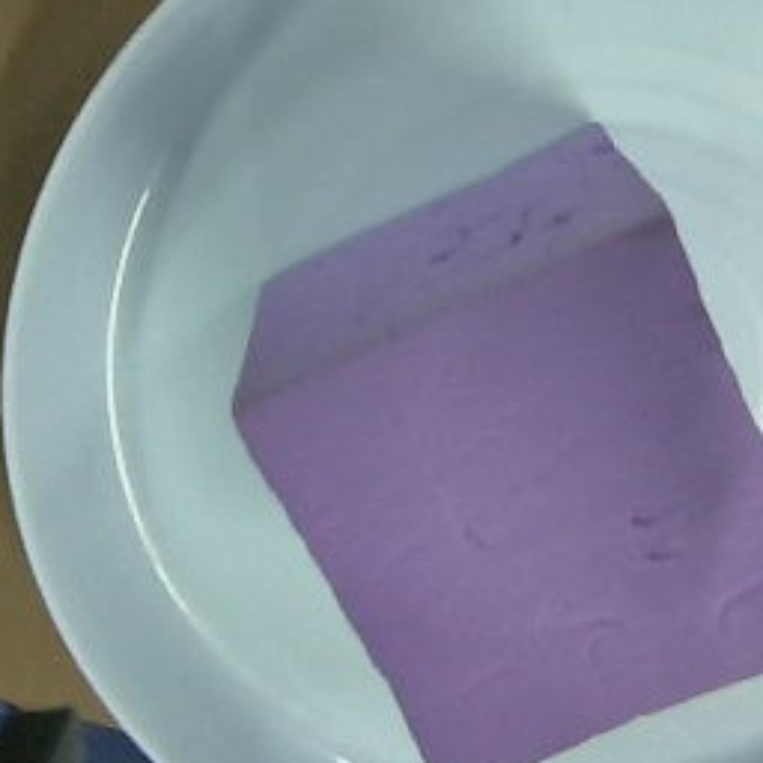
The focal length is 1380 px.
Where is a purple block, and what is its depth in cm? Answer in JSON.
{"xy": [534, 490], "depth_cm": 17.9}
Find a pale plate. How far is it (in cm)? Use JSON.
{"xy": [326, 61], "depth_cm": 22.0}
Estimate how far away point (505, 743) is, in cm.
18.7
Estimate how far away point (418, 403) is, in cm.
17.7
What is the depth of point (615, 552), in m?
0.181
